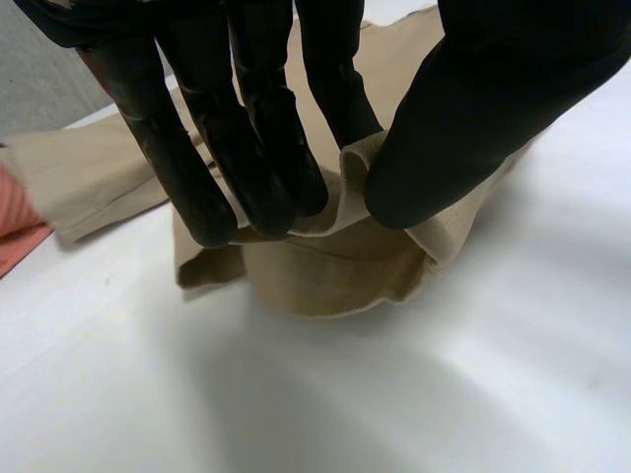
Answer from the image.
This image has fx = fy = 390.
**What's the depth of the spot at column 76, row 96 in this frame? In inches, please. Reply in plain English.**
The distance from the camera to the spot at column 76, row 96 is 25.3in.

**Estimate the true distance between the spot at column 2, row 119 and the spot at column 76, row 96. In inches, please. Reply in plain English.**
The vector from the spot at column 2, row 119 to the spot at column 76, row 96 has a length of 4.4in.

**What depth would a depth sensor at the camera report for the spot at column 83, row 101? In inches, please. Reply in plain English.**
The estimated depth of the spot at column 83, row 101 from the camera is 25.6in.

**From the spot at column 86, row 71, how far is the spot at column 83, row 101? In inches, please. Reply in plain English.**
Straight-line distance, the spot at column 86, row 71 to the spot at column 83, row 101: 1.9in.

